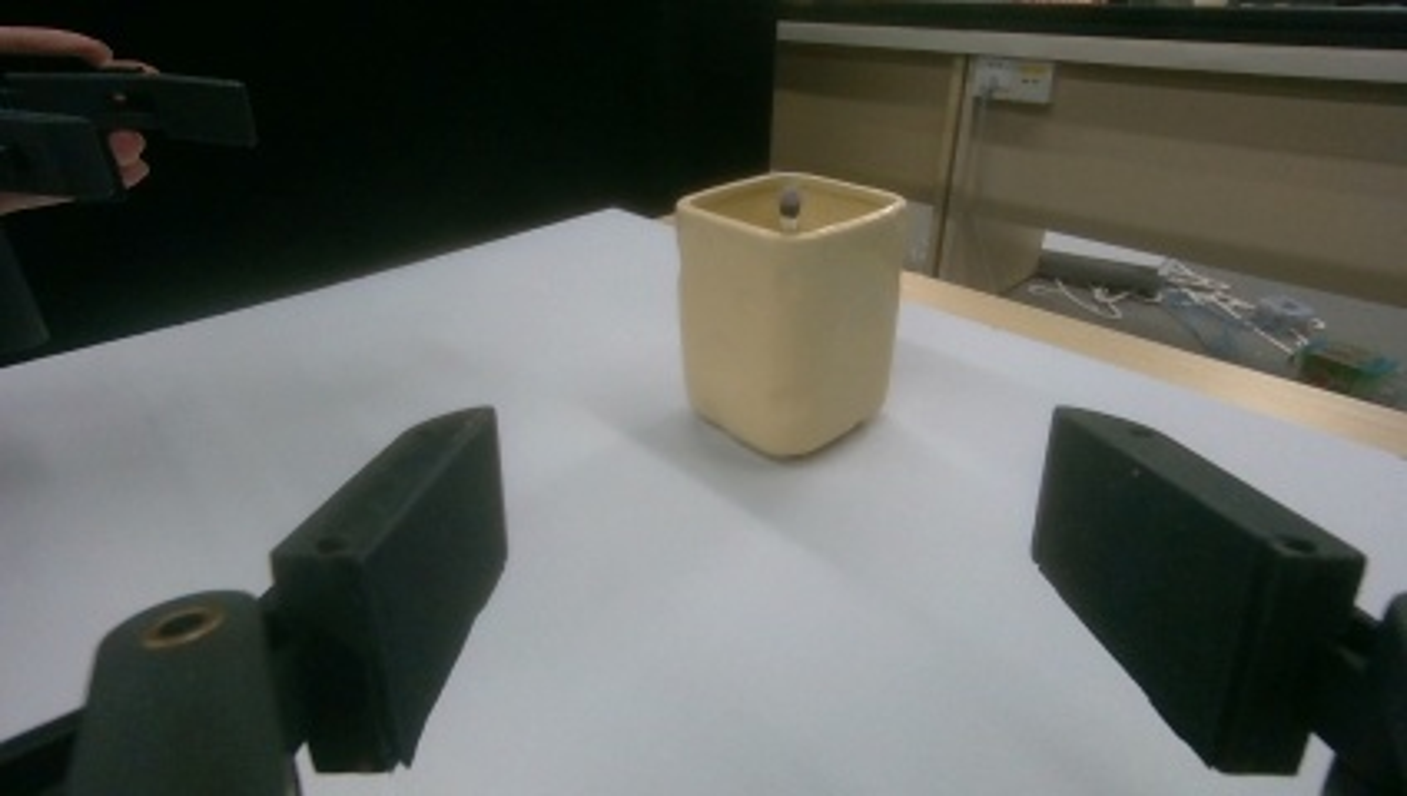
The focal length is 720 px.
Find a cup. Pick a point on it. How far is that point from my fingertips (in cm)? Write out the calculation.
Where the fingertips would meet: pixel (759, 440), depth ~ 11.2 cm
Cup: pixel (791, 313), depth ~ 29.4 cm
Forward = object depth - fingertip depth = 29.4 - 11.2 = 18.2 cm
Right of the fingertips ~ 2.7 cm
Down from the fingertips ~ -4.1 cm
Straight-line distance = sqrt(forward**2 + right**2 + down**2) = sqrt(18.2**2 + 2.7**2 + (-4.1)**2) = 18.9 cm
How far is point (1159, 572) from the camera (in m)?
0.072
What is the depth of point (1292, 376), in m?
1.642
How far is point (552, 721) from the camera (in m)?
0.226
